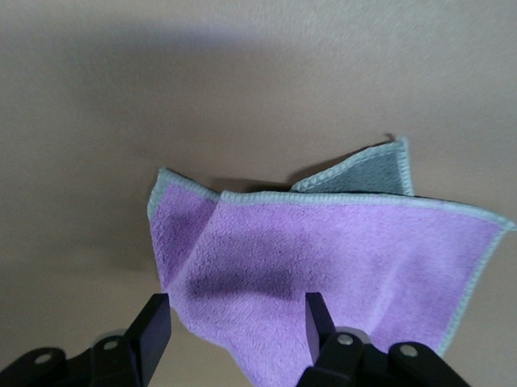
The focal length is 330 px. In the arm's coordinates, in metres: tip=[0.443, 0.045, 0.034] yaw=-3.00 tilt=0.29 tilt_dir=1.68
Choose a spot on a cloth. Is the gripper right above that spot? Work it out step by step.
Cloth: pixel (236, 324)
Going straight down, the gripper lands at: (239, 291)
Gap right in the picture: about -0.001 m
Gap up in the picture: about -0.015 m
Picture right, in the arm's axes = (cos(yaw), sin(yaw)) = (cos(-3.00), sin(-3.00)) = (-0.990, -0.141)
Picture up, in the arm's axes = (-sin(yaw), cos(yaw)) = (0.141, -0.990)
Move = gap right * picture right + gap up * picture up = -0.001 * (-0.990, -0.141) + (-0.015) * (0.141, -0.990) = (-0.001, 0.015) m
Target = tip + move = (0.443, 0.045) + (-0.001, 0.015) = (0.442, 0.060) m
Distance to move = sqrt((-0.001)^2 + 0.015^2) = 0.015 m
Lined up (within 0.02 m)? 0.015 < 0.02, so yes
